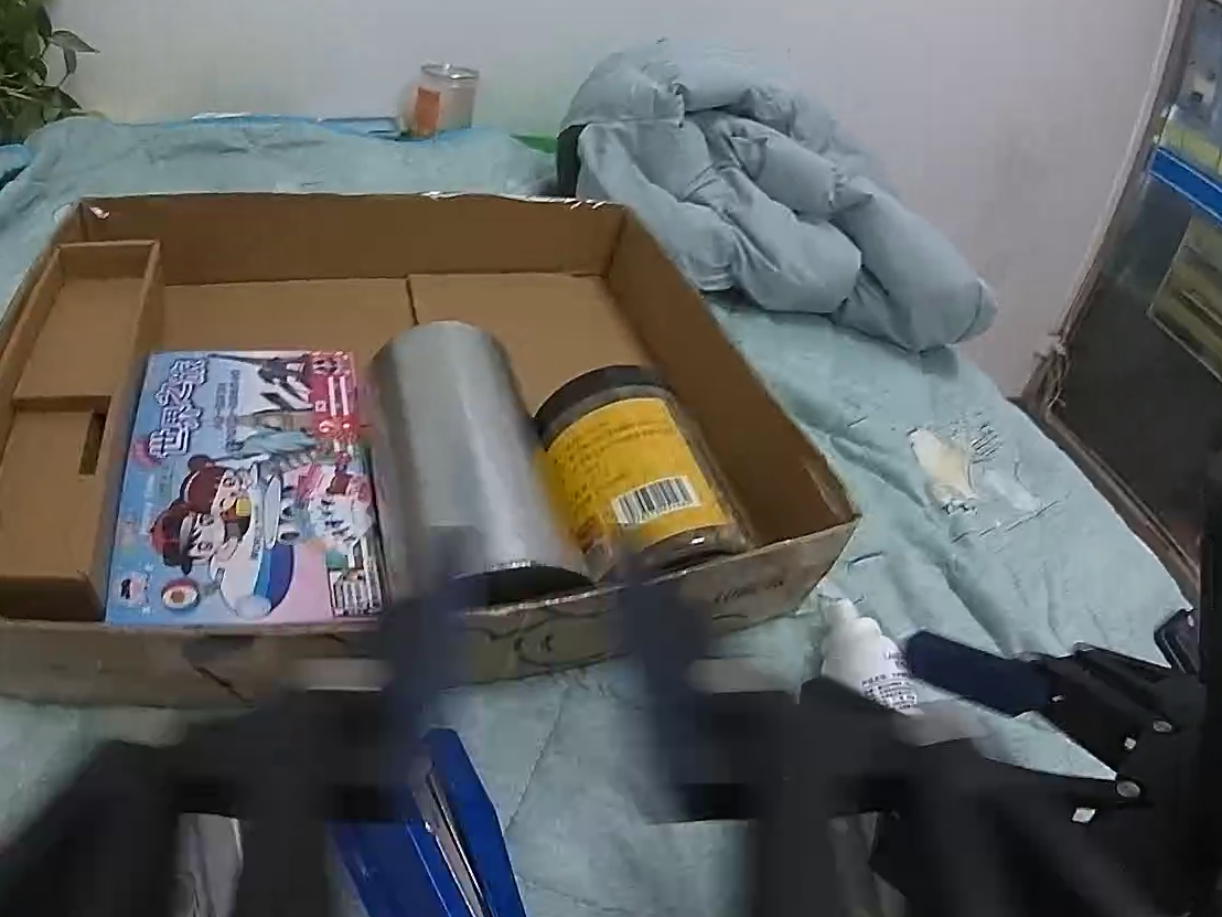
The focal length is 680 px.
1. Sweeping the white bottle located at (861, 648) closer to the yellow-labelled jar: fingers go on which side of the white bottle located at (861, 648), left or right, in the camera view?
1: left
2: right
2
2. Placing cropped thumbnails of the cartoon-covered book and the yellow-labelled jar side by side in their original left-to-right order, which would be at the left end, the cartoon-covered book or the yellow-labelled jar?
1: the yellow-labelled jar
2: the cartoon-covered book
2
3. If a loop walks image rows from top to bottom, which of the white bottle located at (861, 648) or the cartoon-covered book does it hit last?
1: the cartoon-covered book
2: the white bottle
2
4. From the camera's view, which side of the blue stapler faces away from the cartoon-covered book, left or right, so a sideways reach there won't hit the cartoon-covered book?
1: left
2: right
2
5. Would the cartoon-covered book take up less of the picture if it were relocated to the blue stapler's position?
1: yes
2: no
2
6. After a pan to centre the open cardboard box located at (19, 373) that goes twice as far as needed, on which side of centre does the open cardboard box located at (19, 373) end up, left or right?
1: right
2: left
1
